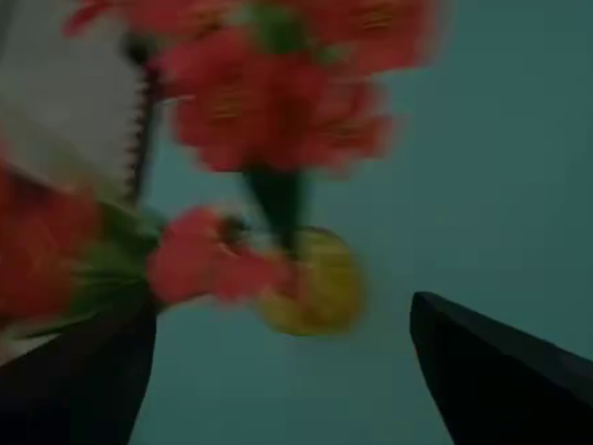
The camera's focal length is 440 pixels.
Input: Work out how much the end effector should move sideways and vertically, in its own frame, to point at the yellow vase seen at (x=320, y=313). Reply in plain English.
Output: Go 4 cm right and 9 cm down.
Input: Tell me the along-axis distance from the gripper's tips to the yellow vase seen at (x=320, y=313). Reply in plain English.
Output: 14 cm along the approach axis.
